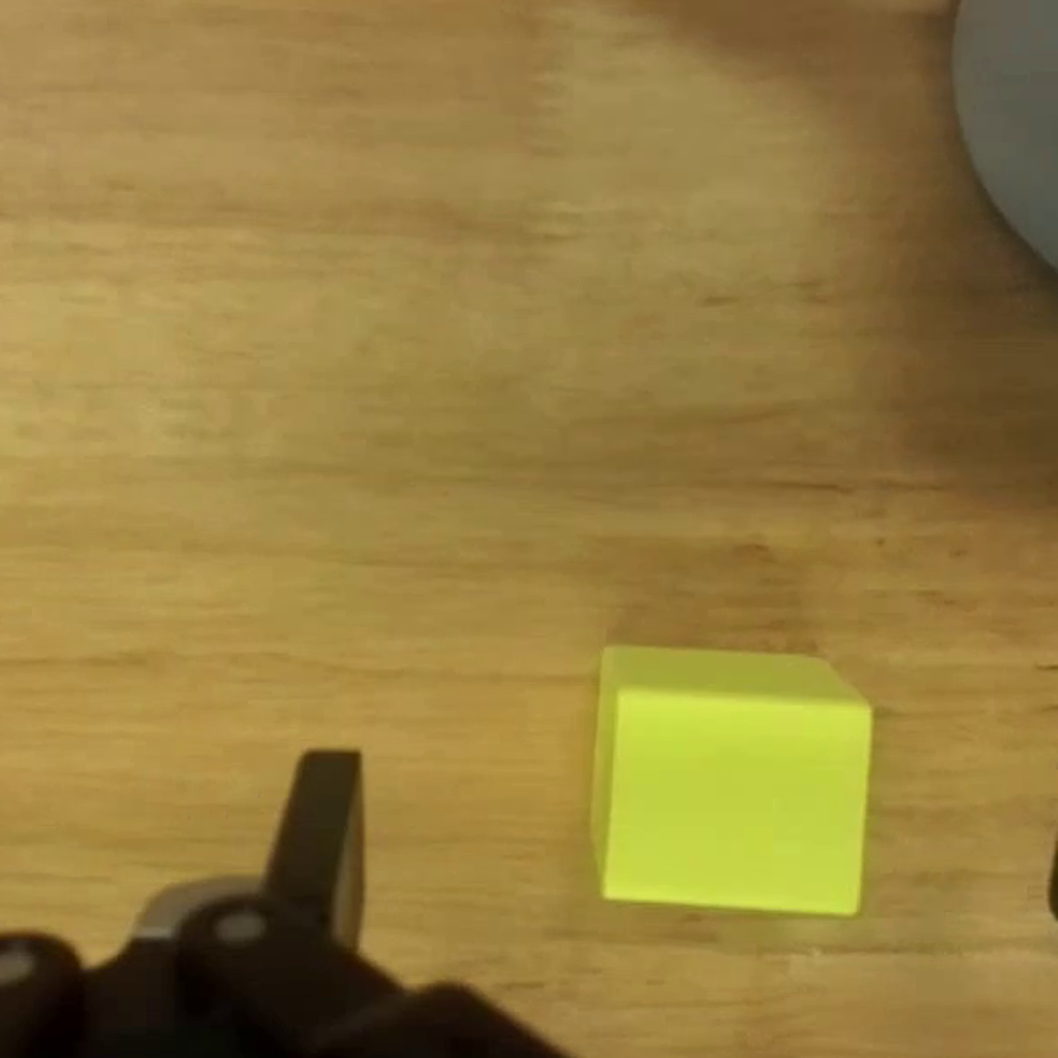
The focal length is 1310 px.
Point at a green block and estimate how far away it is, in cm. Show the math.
Location: (732, 736)
Opposite edges: (595, 773), (867, 788)
Size in pixels = sqrt((867 - 595)^2 + (788 - 773)^2) = 272 px
True size: about 3.5 cm
Depth = focal length * true size / size in pixels = 1310 * 3.5 / 272 = 16.9 cm
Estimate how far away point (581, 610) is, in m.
0.201
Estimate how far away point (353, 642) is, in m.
0.201
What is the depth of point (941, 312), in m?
0.199
